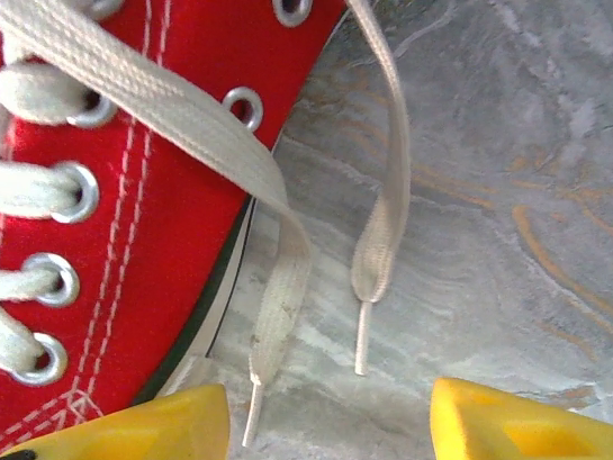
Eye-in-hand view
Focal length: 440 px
<question>If someone viewed this photo upside down, would the marble at (537,289) look higher than the shoe at (118,124) to them?</question>
<answer>yes</answer>
<question>If the shoe at (118,124) is ranked as less distant from the camera than the marble at (537,289), is that ranking wrong or correct?</question>
<answer>correct</answer>
<question>After applying np.flipud to the image, which would appear lower, the marble at (537,289) or the shoe at (118,124)?</question>
<answer>the shoe</answer>
<question>When painting this scene from back to front, would the marble at (537,289) be painted before the shoe at (118,124)?</question>
<answer>yes</answer>
